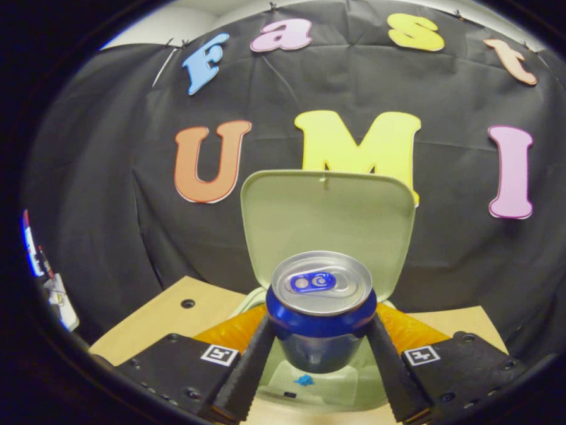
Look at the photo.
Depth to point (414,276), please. 18.6 inches
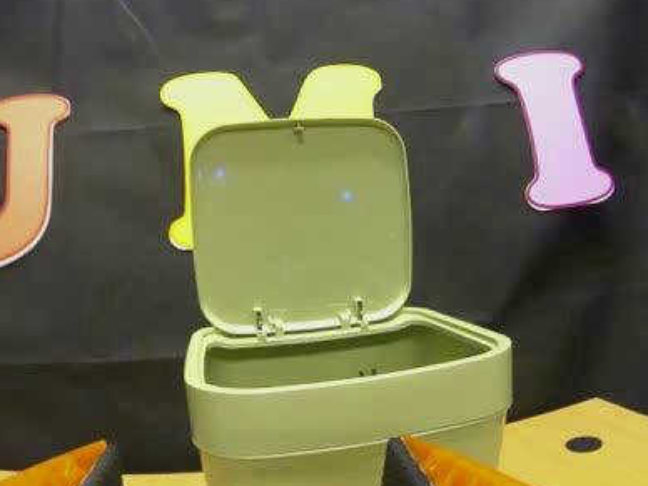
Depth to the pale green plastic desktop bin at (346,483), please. 10.4 inches
